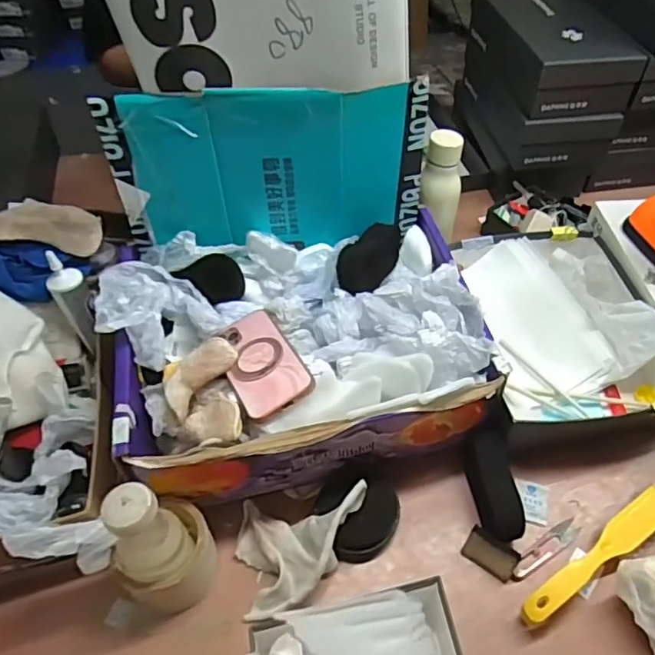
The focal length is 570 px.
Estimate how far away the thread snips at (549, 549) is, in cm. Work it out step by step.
Edges: (512, 579), (575, 525)
Real span ≈ 9.4 cm
Apparent span = √((575 − 512)² + (579 − 525)²) = 83 px
Distance = focal length × real span ÷ apparent span = 570 × 9.4 ÷ 83 = 64.6 cm
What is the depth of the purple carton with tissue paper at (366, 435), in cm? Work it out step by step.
Edges: (111, 394), (453, 256)
Real span ≈ 44.1 cm
Apparent span = √((453 − 111)² + (394 − 256)²) = 369 px
Distance = focal length × real span ÷ apparent span = 570 × 44.1 ÷ 369 = 68.1 cm
